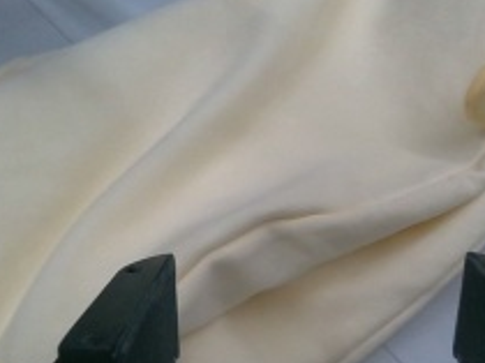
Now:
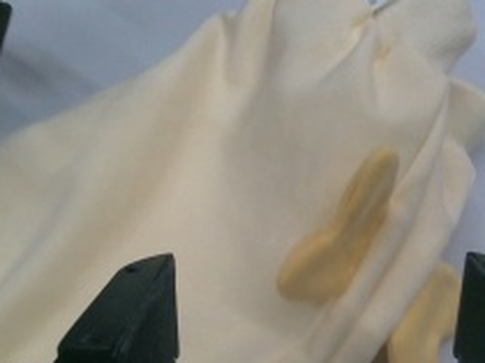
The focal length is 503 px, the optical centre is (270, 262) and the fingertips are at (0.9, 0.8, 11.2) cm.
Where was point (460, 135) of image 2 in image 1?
out of view
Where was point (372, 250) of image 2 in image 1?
out of view
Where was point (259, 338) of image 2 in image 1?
[432, 161]
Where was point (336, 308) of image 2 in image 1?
out of view
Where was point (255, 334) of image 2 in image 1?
[426, 158]
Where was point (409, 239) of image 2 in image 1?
out of view
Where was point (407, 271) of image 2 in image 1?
out of view
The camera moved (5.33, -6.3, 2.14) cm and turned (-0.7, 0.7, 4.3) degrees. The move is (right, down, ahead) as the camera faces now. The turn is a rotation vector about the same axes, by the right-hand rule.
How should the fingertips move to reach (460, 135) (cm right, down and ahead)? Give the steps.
Match in image 1: out of view, so can't triangulate
Depth by eye: about 19.0 cm
Right of the camera = (x - centre x) * depth / focal length = (460 - 270) * 19.0 / 503 = 7.2 cm
Down from the camera = (y - centre y) * depth / focal length = (135 - 262) * 19.0 / 503 = -4.8 cm
Offset = (right, down, depth) - fingertips = (7.2, -4.8, 19.0) - (0.9, 0.8, 11.2) = (6.3, -5.6, 7.8) cm
Between the fingers? no
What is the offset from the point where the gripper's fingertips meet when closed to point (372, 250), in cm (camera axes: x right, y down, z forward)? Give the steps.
Match in image 1: out of view, so can't triangulate
Depth by eye: about 14.9 cm
Right of the camera = (x - centre x) * depth / focal length = (372 - 270) * 14.9 / 503 = 3.0 cm
Down from the camera = (y - centre y) * depth / focal length = (250 - 262) * 14.9 / 503 = -0.4 cm
Offset = (right, down, depth) - fingertips = (3.0, -0.4, 14.9) - (0.9, 0.8, 11.2) = (2.1, -1.2, 3.7) cm
Between the fingers? no
